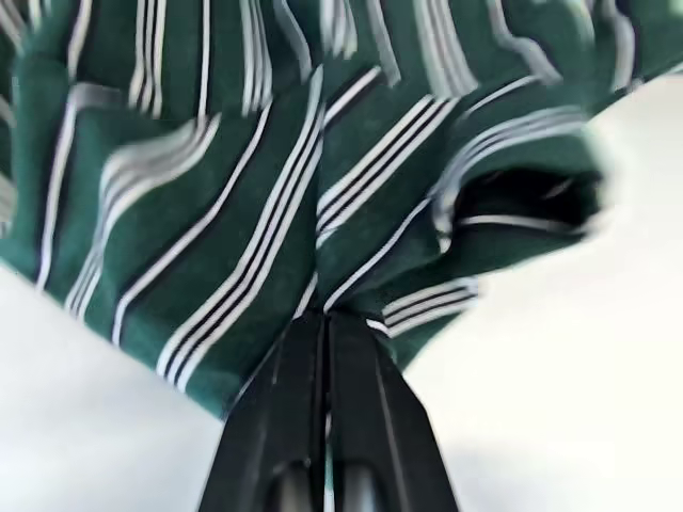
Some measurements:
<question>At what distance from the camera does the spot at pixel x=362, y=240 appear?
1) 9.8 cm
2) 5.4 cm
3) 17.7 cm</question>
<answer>1)</answer>
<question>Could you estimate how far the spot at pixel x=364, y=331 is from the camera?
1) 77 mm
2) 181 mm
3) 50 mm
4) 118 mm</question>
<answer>1)</answer>
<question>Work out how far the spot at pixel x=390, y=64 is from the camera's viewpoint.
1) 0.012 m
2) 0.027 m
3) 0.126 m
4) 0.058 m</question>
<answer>3)</answer>
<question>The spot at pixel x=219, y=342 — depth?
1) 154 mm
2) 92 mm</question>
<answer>2)</answer>
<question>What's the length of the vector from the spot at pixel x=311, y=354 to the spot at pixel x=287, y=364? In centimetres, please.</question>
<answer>0.5 cm.</answer>
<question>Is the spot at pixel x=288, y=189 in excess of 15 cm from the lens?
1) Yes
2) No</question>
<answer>2)</answer>
